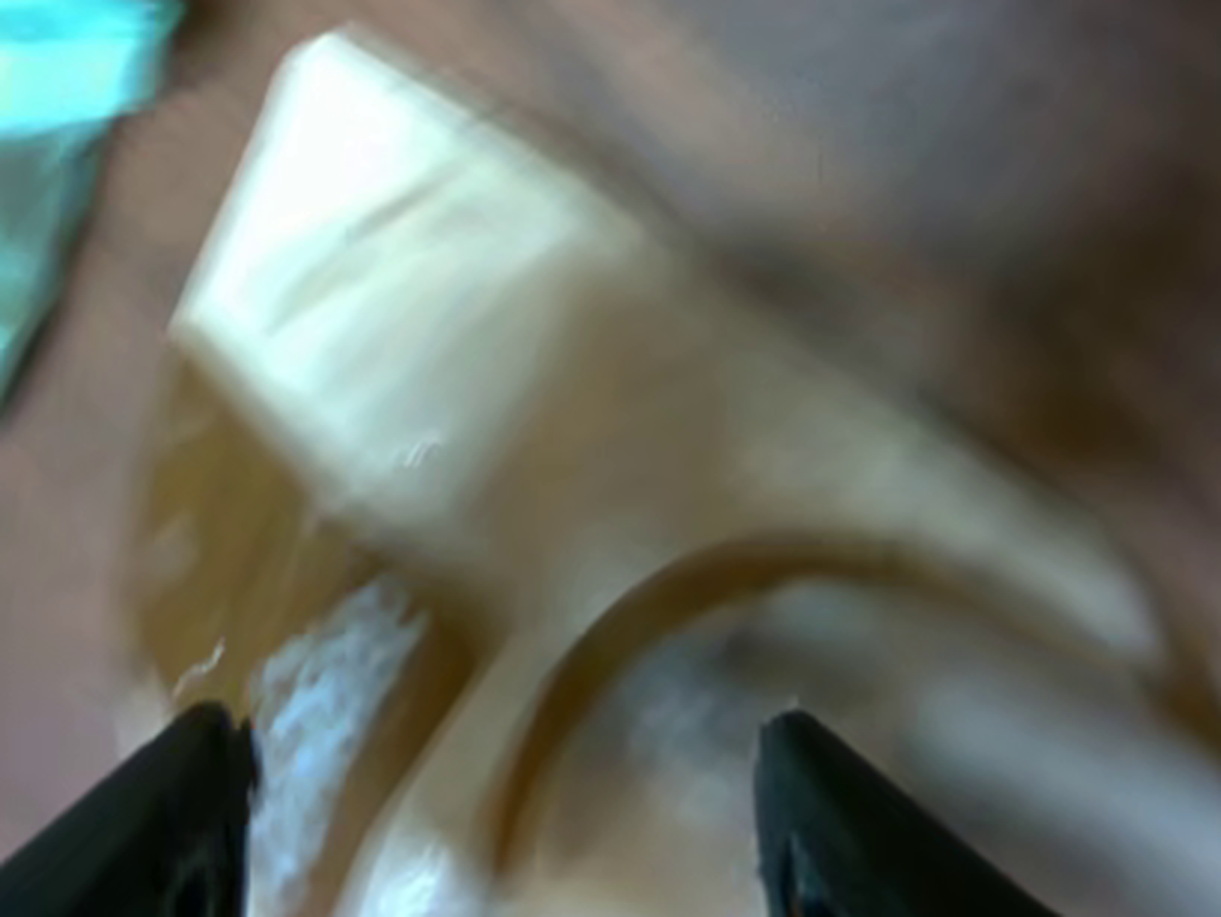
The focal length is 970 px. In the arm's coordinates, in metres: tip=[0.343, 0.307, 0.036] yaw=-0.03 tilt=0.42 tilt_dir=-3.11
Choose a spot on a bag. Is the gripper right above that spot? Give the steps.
Bag: pixel (567, 468)
Going straight down, the gripper lands at: (612, 613)
Error right in the picture ≈ -0.009 m
Error up in the picture ≈ 0.014 m
Picture right, in the arm's axes = (cos(yaw), sin(yaw)) = (cos(-0.03), sin(-0.03)) = (1.000, -0.030)
Picture up, in the arm's axes = (-sin(yaw), cos(yaw)) = (0.030, 1.000)
Move = error right × picture right + error up × picture up = -0.009 × (1.000, -0.030) + 0.014 × (0.030, 1.000) = (-0.009, 0.014) m
Goal = tip + move = (0.343, 0.307) + (-0.009, 0.014) = (0.334, 0.321) m
Length of the move = √((-0.009)² + 0.014²) = 0.017 m
Lined up (within 0.02 m)? 0.017 < 0.02, so yes
